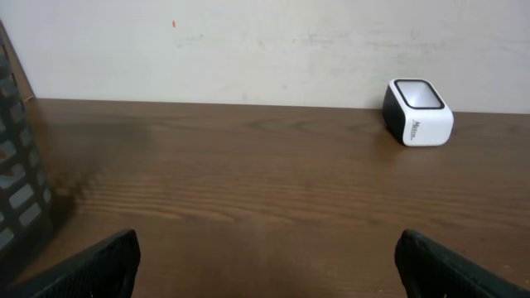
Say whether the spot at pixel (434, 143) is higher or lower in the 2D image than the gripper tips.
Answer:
The spot at pixel (434, 143) is higher in the 2D image.
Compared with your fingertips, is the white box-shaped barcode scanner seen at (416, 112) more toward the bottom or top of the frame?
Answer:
The white box-shaped barcode scanner seen at (416, 112) is nearer the top of the frame than the fingertips.
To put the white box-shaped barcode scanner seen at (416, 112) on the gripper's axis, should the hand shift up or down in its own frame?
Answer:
You'd move down.
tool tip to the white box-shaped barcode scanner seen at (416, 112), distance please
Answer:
17.2 in from the fingertips.
